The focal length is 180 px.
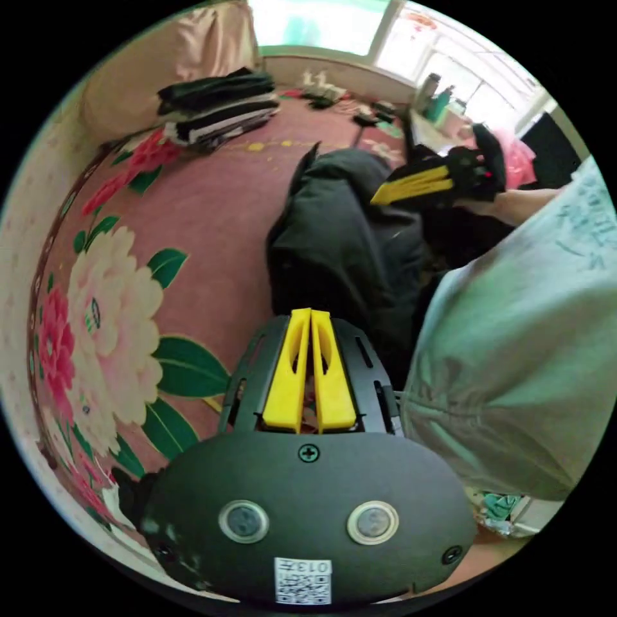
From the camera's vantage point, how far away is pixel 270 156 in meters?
0.43

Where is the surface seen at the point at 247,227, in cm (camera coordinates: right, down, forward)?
(-14.3, -19.7, 37.1)

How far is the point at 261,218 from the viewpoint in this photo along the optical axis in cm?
38.1

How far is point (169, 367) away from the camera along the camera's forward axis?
290mm

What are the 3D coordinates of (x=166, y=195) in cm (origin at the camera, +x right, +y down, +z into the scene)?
(-43.4, -35.6, 36.8)

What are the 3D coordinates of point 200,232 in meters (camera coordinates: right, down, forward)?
(-0.260, -0.191, 0.356)

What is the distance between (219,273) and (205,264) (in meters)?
0.04

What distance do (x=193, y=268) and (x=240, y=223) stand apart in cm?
14.6

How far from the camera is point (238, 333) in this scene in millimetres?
325

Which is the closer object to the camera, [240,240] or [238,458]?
[238,458]

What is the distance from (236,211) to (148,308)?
30.4 cm

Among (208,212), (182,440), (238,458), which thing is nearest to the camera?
(238,458)

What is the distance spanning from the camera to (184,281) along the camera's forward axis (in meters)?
0.33

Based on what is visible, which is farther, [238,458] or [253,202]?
[253,202]

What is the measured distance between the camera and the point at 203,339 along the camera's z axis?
1.024ft

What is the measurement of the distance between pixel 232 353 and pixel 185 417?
0.571ft

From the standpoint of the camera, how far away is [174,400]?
0.28 metres

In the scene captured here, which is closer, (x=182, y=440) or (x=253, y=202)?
(x=182, y=440)

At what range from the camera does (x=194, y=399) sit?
0.938ft

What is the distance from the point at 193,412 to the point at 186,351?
0.12 meters

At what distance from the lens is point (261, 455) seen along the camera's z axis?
4.4cm

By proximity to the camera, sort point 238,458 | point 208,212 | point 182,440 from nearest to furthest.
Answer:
point 238,458
point 182,440
point 208,212

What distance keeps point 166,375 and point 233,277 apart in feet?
0.82
